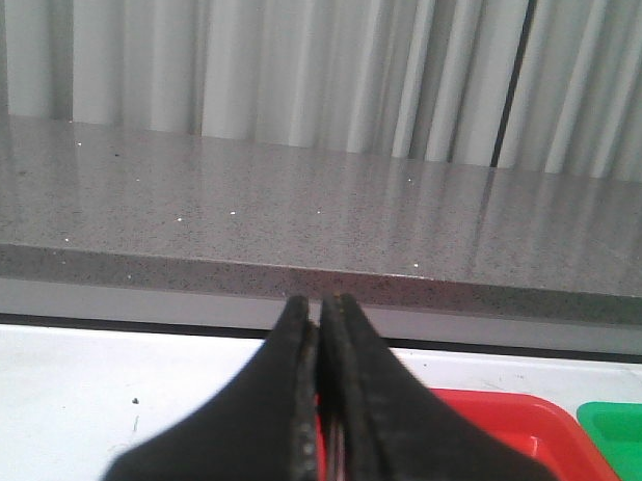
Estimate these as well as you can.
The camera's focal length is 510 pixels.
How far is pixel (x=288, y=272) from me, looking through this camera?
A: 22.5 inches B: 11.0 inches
A
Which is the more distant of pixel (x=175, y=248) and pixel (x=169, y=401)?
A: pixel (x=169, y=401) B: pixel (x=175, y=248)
B
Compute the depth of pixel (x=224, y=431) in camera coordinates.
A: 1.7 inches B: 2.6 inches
B
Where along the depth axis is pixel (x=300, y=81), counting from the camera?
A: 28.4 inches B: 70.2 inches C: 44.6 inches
C
